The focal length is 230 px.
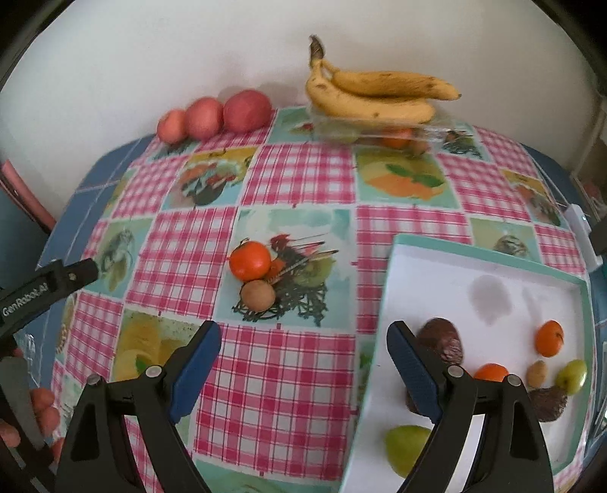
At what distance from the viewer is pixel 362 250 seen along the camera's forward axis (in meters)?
0.21

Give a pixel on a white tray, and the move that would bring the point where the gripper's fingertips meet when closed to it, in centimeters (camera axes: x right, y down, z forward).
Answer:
[436, 273], offset (11.9, -2.5, 5.6)

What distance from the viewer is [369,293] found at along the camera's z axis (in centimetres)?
19.0

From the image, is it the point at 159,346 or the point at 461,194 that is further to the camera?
the point at 461,194

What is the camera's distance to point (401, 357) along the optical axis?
0.09 meters

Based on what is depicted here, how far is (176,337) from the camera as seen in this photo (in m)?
0.19

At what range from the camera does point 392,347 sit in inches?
3.96

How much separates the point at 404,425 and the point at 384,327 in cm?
7.9

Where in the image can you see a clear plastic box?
(379, 131)

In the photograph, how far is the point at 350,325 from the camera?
17.8 centimetres

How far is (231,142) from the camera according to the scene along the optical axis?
32.5 cm

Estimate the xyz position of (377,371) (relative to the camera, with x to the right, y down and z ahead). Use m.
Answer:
(0.056, 0.083, 0.156)

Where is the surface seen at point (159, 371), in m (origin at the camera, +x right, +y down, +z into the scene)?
(-0.052, 0.041, 0.067)

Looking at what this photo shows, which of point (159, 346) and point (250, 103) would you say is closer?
point (159, 346)

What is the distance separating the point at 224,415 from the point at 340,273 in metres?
0.16

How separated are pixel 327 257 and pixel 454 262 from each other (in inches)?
4.78

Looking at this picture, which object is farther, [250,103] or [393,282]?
[250,103]

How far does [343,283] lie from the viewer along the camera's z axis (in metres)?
0.20

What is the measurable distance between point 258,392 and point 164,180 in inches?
12.47

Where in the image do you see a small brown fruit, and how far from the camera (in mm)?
(258, 294), 177 mm

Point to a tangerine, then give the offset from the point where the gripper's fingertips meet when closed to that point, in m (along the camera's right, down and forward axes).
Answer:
[250, 260], offset (-0.043, -0.037, 0.054)
